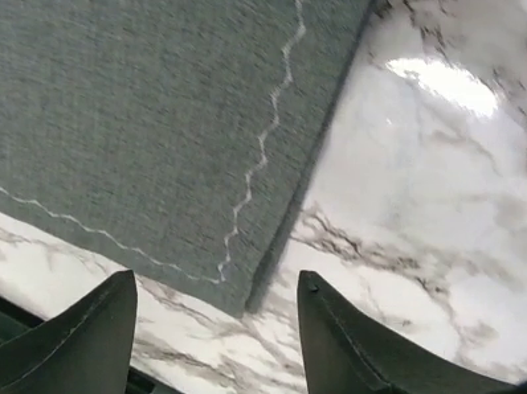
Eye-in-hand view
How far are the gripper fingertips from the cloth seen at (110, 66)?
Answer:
0.133 m
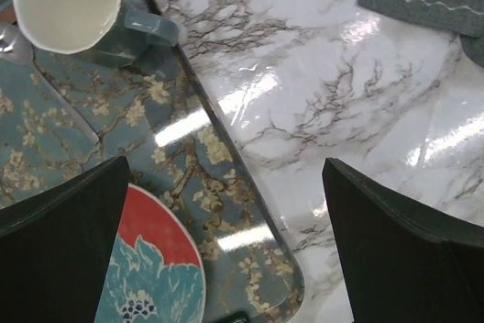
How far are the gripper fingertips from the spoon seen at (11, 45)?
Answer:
0.333 m
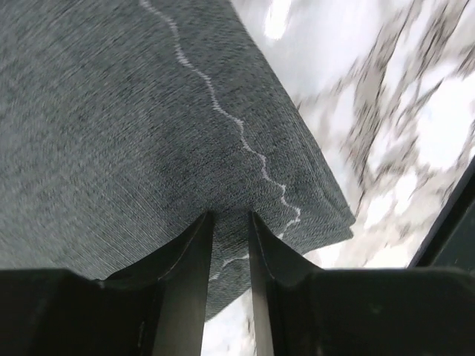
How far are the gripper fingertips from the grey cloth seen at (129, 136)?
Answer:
0.061 m
